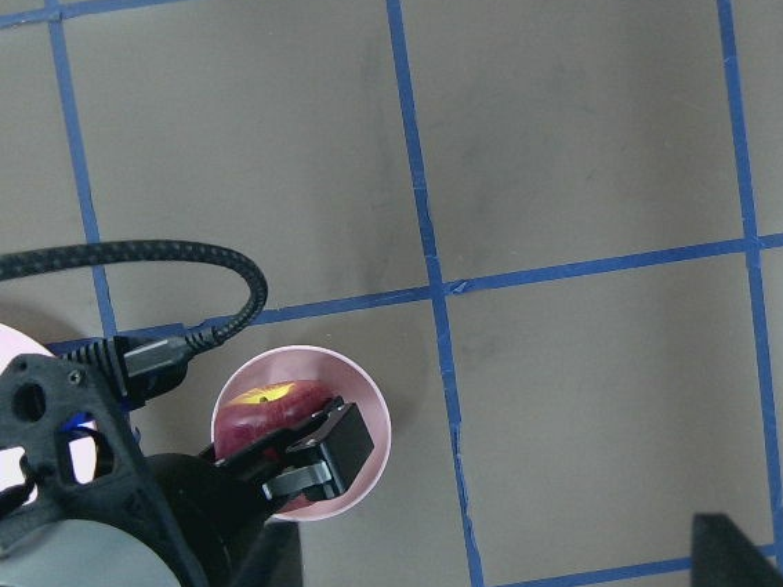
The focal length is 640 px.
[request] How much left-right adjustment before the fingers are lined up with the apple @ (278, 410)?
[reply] About 114 mm to the left.
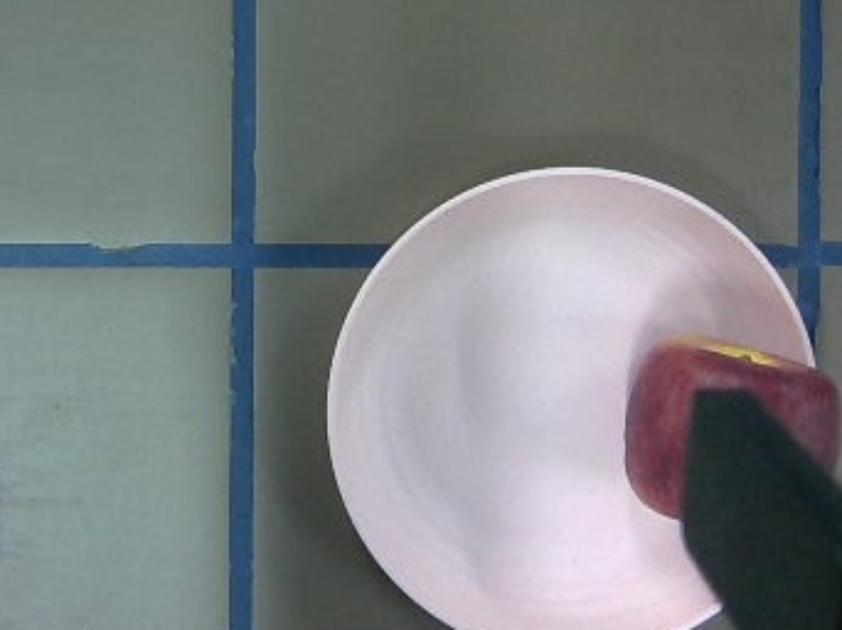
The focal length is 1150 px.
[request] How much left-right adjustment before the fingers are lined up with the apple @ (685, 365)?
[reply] About 143 mm to the right.
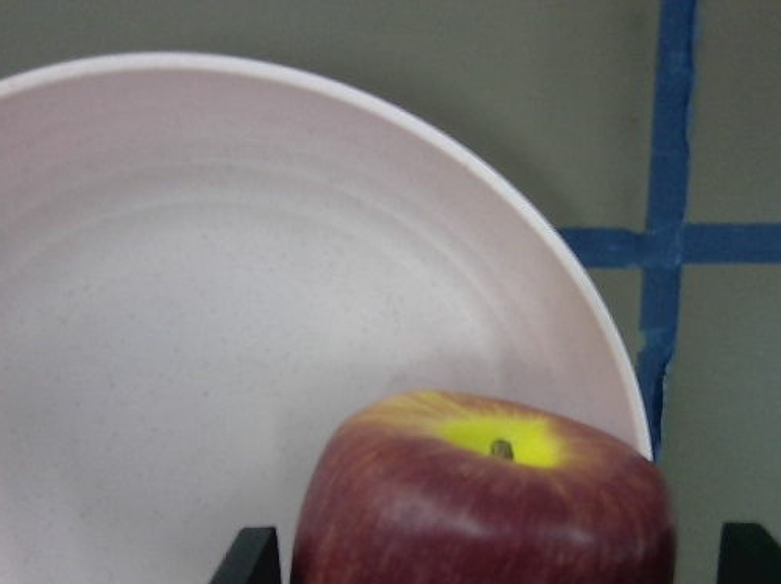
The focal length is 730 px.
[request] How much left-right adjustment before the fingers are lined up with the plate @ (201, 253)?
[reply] About 67 mm to the left.
